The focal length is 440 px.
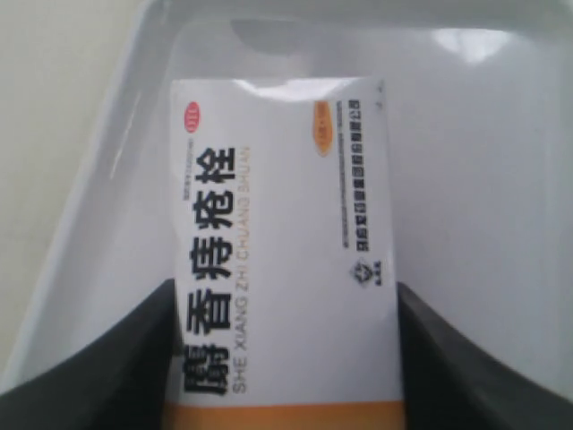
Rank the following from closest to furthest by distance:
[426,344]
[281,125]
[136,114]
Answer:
[426,344]
[281,125]
[136,114]

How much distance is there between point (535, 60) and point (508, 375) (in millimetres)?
153

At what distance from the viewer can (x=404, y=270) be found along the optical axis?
0.160m

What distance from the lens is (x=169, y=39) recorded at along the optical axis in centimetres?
21.6

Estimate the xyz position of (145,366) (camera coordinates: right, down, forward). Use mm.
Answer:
(-25, 30, 79)

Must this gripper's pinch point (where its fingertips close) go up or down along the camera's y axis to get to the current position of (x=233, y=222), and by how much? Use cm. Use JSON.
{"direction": "up", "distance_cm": 2.6}

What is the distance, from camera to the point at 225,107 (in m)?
0.103

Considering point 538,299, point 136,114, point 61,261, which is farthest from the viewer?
point 136,114

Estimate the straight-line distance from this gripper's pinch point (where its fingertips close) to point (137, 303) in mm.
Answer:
79

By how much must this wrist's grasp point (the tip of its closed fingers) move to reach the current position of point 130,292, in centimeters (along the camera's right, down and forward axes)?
(-6.2, 0.6, 5.4)

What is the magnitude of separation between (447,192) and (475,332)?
0.051 meters

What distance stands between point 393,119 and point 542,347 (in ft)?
0.318

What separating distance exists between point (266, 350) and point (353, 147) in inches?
1.89

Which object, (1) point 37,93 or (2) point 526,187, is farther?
(1) point 37,93

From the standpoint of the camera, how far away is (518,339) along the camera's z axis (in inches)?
5.78

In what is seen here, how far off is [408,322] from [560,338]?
0.086 meters

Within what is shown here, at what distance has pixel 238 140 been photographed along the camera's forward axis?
0.332 ft

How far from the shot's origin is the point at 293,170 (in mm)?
99

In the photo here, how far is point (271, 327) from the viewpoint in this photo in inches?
3.58

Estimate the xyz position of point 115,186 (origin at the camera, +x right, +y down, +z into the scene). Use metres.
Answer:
(-0.074, -0.004, 0.192)

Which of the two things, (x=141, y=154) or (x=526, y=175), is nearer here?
(x=526, y=175)

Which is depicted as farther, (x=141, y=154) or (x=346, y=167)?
(x=141, y=154)

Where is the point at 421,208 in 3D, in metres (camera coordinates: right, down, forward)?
(0.052, 0.005, 0.167)

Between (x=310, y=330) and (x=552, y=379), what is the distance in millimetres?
100

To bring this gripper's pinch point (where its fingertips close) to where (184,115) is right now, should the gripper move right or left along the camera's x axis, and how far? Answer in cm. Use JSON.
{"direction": "left", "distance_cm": 2.5}

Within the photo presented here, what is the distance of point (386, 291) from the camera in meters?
0.094

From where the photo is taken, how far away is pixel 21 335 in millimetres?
170
